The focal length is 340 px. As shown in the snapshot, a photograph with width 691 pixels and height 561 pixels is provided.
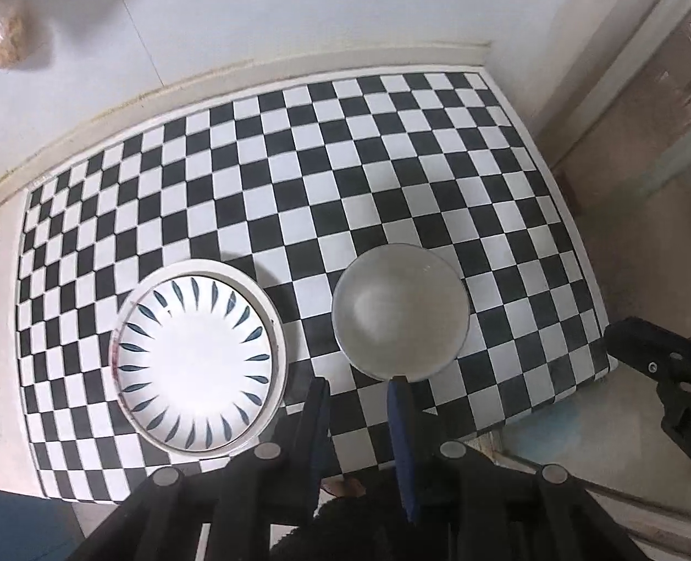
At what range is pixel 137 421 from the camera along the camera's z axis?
273mm

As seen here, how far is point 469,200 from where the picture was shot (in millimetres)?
399

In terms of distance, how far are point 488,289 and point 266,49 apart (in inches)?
17.63

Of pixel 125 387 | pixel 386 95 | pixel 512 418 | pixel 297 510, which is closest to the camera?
pixel 297 510

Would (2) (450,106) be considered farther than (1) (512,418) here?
Yes

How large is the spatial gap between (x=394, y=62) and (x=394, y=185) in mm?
245

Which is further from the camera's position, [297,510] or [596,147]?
[596,147]

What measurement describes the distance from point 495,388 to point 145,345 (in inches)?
15.20

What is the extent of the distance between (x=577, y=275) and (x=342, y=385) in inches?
13.39

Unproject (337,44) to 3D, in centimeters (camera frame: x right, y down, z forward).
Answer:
(-1.4, -35.8, 41.8)

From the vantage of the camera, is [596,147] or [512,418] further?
[596,147]

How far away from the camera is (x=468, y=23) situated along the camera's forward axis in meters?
0.399

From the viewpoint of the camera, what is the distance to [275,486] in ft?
0.222

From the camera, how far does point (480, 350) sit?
34.7cm

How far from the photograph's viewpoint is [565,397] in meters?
0.333

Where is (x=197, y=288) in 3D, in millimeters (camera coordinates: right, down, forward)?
(-152, 7, 323)

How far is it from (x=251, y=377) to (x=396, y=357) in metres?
0.145

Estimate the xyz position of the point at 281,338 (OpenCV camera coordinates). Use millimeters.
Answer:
(-59, 54, 305)

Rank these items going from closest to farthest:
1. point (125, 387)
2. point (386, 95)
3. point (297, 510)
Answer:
point (297, 510), point (125, 387), point (386, 95)

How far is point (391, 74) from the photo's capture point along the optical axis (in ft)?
1.507

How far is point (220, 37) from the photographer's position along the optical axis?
0.350 m

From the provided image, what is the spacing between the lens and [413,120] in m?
0.433

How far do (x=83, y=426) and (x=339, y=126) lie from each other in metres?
0.524
